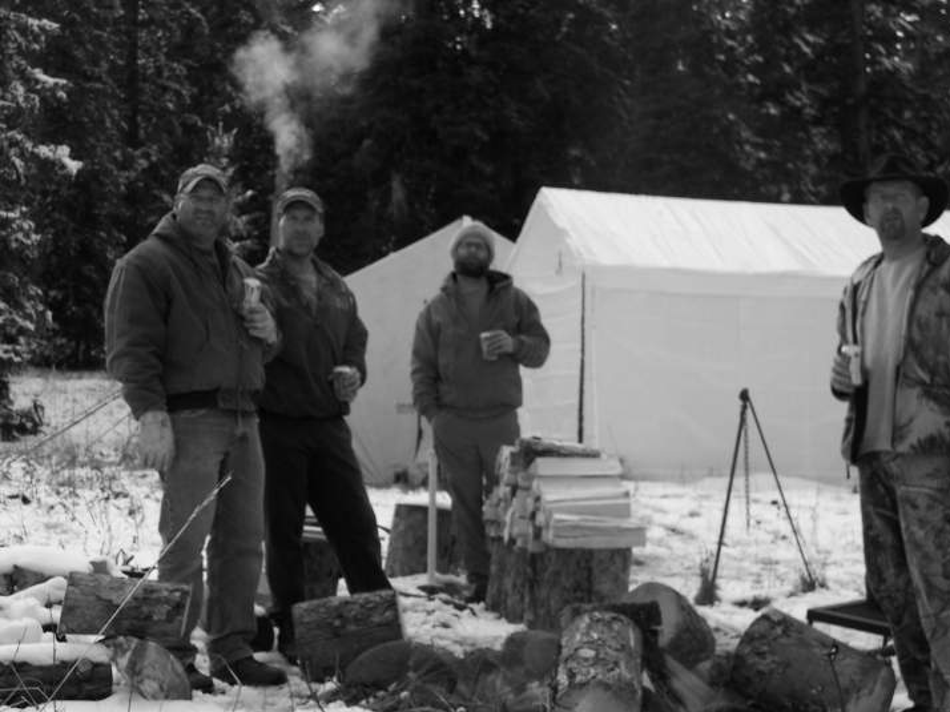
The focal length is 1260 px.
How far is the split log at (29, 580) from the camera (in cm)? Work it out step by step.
Opposite edges: (12, 589), (50, 576)
Real size ≈ 15.7 cm
Size in pixels = √((50 - 12)² + (589 - 576)²) = 40 px
Depth = focal length × real size / size in pixels = 1260 × 15.7 / 40 = 494.6 cm
